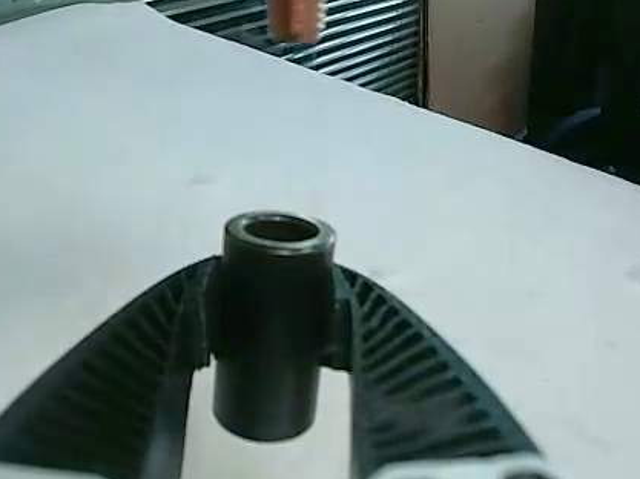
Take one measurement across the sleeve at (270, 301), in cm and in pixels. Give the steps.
Actual span ≈ 4.2 cm
Edges: (260, 441), (278, 212)
Span in pixels = √((278 - 260)² + (441 - 212)²) = 230 px
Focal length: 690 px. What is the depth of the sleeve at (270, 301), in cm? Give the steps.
Distance = focal length · actual span / span in pixels = 690 · 4.2 / 230 = 12.6 cm
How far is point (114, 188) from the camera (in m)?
0.420
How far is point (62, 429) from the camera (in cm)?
8.6
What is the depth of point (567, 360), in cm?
30.3
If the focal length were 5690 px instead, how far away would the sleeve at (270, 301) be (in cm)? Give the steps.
Distance = focal length · actual span / span in pixels = 5690 · 4.2 / 230 = 103.9 cm
